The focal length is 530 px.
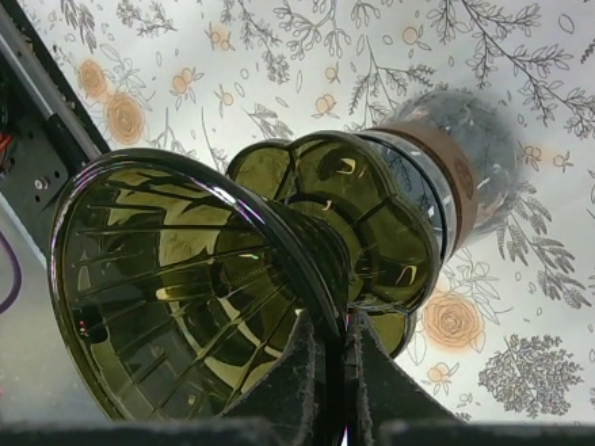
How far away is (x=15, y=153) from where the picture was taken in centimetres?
49.4

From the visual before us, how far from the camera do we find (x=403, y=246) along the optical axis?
180 mm

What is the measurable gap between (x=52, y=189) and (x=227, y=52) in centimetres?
21.9

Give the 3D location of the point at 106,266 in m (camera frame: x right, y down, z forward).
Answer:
(-0.062, 0.014, 0.177)

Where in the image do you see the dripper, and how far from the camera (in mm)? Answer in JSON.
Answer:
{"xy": [185, 286], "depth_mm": 196}

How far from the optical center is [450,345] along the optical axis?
339 mm

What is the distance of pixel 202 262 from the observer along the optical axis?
0.197 meters

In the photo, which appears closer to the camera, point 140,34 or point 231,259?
point 231,259

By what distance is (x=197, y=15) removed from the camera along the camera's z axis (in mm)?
371

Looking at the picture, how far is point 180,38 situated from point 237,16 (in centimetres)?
5.0

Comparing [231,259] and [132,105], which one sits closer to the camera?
[231,259]

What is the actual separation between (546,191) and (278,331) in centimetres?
18.1

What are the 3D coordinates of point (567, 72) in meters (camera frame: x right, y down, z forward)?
(0.139, -0.078, 0.266)

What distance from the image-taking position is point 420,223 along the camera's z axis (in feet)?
0.576

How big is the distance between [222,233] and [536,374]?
232 mm

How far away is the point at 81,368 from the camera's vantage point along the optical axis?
175 millimetres

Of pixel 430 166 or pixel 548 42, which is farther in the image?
pixel 548 42

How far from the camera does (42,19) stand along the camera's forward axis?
445mm
